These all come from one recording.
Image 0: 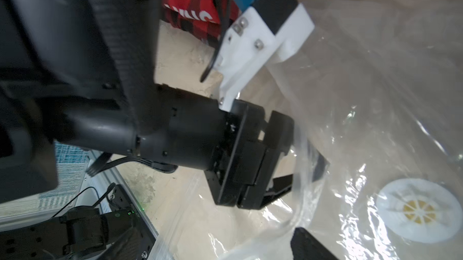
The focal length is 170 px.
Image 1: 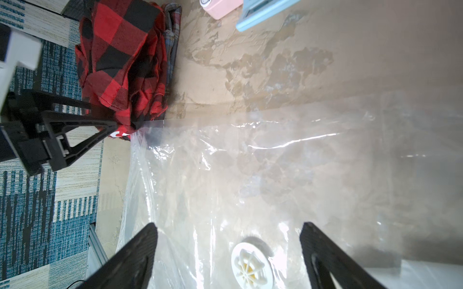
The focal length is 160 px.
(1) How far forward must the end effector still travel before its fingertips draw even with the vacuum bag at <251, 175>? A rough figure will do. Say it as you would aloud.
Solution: Ten centimetres
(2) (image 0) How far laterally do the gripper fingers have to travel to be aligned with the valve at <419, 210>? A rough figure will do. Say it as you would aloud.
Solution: Right twenty centimetres
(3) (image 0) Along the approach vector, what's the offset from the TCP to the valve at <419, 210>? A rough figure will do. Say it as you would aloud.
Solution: Six centimetres
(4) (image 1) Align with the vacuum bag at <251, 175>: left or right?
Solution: Right
